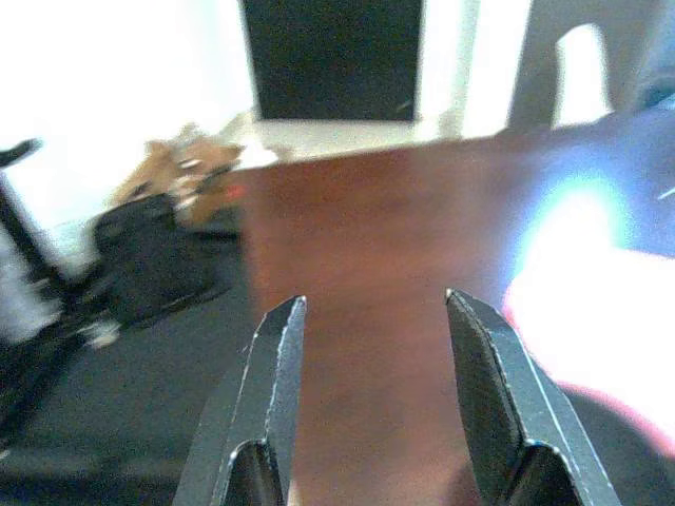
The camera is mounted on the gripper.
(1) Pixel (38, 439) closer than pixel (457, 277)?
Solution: nope
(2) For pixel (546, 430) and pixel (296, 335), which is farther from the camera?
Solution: pixel (296, 335)
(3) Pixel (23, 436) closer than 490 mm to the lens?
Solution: nope
